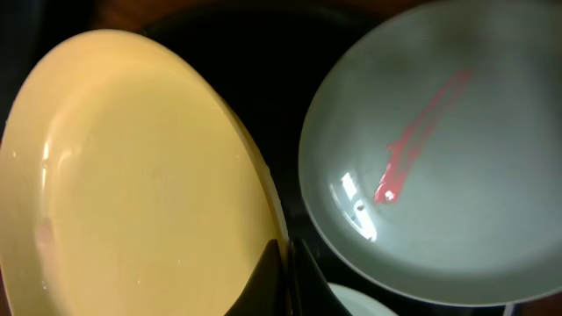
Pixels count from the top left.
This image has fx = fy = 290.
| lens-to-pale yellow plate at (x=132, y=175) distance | 13.6 centimetres |
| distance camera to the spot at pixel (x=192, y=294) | 12.5 centimetres |
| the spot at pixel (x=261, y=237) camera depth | 10.7 centimetres |
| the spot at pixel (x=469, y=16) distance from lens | 15.2 centimetres |
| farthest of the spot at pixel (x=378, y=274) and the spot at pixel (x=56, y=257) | the spot at pixel (x=378, y=274) |
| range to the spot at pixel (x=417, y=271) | 20.2 centimetres |
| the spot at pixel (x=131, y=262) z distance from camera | 13.9 centimetres |
